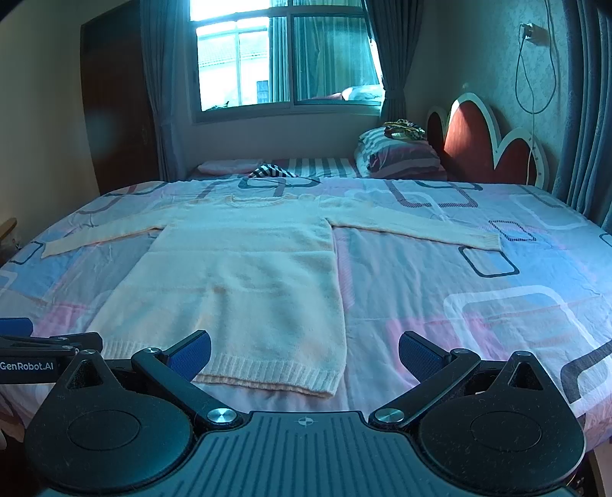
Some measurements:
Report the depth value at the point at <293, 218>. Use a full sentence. From where the picture was taken, the point at <293, 218> is about 621 millimetres away.
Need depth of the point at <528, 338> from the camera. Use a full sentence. The depth of the point at <528, 338> is 298 millimetres.
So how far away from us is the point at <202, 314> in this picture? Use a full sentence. Seen from the camera, the point at <202, 314> lies at a depth of 360 millimetres.
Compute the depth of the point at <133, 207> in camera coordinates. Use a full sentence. The distance from the camera to the point at <133, 207> comes out to 739 millimetres.
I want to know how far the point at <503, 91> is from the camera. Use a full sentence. Along the camera's viewing axis, the point at <503, 91> is 1081 millimetres out.
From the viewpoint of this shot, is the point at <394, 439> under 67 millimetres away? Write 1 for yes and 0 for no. 1
